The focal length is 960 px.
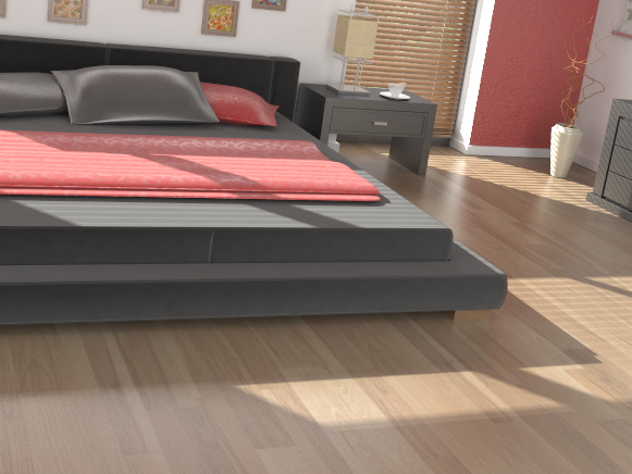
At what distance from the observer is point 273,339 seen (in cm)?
319

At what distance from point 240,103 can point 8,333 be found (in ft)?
6.99

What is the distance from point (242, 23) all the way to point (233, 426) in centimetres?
324

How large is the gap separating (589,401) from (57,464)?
64.8 inches

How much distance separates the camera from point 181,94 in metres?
4.59

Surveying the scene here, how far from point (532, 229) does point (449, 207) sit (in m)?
0.45

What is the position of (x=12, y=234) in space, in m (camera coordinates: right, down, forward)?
(-0.93, -0.01, 2.97)

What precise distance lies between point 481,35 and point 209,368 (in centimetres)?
391

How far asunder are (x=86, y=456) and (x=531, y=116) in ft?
15.4

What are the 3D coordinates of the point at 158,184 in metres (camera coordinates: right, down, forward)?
(-0.57, -0.19, 3.47)

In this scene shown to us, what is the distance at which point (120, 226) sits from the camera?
310 centimetres

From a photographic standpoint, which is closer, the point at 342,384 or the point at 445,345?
the point at 342,384

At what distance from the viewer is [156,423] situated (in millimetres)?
2589

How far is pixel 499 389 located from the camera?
3.06 meters

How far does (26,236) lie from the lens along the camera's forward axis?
2.99m

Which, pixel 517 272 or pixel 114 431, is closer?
pixel 114 431

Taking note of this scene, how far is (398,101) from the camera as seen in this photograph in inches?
213

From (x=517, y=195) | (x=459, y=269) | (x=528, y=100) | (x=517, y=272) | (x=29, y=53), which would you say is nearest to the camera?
(x=459, y=269)

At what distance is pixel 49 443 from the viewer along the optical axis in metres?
2.43

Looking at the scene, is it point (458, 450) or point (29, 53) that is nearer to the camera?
point (458, 450)

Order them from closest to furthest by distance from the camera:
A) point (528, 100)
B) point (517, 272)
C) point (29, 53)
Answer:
point (517, 272)
point (29, 53)
point (528, 100)

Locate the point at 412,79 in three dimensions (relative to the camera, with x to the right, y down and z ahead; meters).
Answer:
(0.63, -1.02, 6.23)

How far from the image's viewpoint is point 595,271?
434 centimetres
